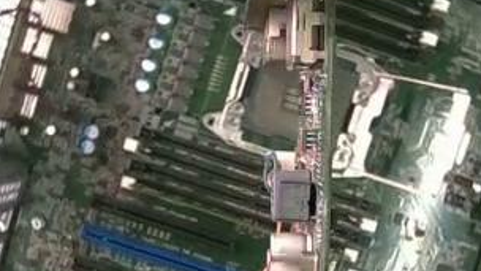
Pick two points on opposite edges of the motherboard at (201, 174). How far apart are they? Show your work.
Real span ≈ 29.8 cm
Edges: (6, 109), (472, 266)
Span in pixels = sqrt((472 - 6)^2 + (266 - 109)^2) = 492 px
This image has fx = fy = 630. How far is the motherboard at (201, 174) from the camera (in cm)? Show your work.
Depth = focal length * real span / span in pixels = 630 * 29.8 / 492 = 38.2 cm
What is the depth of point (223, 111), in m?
0.376
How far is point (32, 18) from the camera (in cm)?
34.3
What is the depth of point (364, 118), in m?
0.371
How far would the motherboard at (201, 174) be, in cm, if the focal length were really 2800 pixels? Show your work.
Depth = focal length * real span / span in pixels = 2800 * 29.8 / 492 = 169.6 cm
